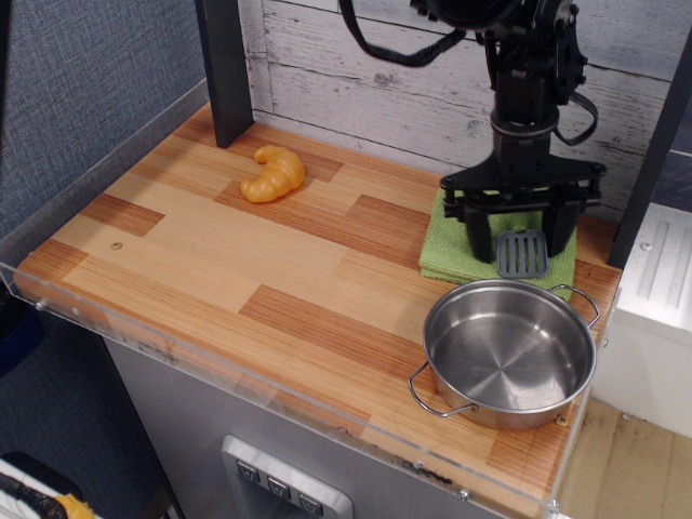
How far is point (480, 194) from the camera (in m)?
0.435
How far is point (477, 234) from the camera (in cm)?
44.6
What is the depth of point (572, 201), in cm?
42.3
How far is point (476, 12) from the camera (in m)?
0.281
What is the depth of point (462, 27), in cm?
29.1
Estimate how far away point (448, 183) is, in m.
0.431
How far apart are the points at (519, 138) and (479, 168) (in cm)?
5.5
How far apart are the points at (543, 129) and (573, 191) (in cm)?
6.4
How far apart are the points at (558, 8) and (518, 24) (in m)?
0.029
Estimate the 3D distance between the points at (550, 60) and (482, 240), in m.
0.129
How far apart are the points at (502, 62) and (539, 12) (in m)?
0.060
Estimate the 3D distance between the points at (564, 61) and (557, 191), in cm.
10.4
